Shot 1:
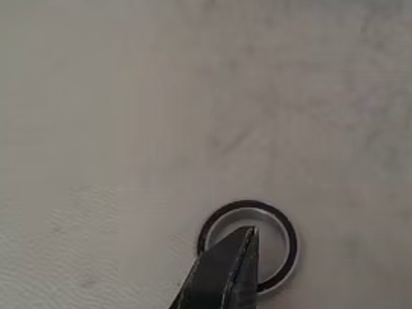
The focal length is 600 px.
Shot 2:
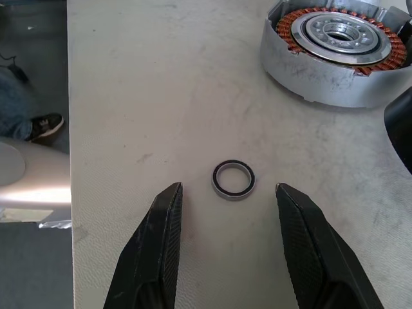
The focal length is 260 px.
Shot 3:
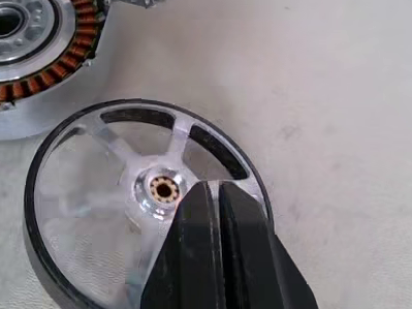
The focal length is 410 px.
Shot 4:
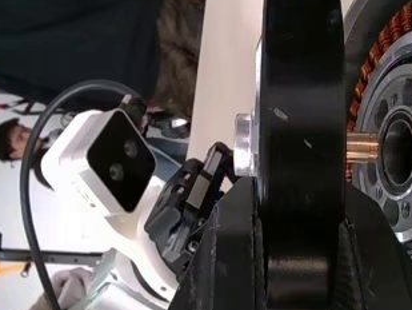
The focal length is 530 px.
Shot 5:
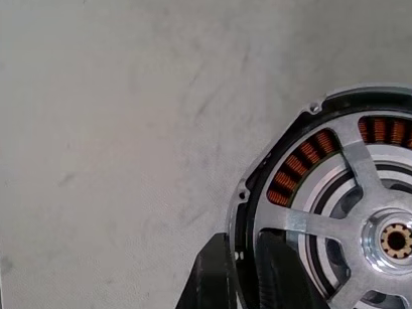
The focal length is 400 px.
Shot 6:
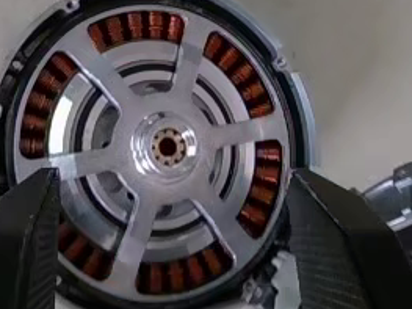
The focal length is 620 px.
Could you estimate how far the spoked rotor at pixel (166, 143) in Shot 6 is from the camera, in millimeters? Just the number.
147
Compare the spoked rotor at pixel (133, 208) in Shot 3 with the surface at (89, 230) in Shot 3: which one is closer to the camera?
spoked rotor at pixel (133, 208) in Shot 3
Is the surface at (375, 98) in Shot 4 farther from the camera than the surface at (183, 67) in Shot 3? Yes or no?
No
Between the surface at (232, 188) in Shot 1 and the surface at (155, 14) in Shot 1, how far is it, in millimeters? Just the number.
55
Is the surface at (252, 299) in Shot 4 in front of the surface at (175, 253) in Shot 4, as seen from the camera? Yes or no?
Yes
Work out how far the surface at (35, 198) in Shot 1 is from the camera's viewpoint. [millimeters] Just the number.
128
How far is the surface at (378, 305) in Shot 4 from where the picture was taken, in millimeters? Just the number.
66
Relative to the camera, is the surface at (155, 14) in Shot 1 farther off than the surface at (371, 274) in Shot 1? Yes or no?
Yes
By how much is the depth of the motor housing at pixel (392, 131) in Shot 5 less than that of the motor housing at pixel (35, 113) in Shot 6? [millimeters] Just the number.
41
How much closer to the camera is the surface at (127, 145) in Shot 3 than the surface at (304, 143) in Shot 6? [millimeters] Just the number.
27
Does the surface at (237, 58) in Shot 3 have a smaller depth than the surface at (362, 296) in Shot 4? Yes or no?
No
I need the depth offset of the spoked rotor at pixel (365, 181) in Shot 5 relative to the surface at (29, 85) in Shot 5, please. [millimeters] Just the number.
-104
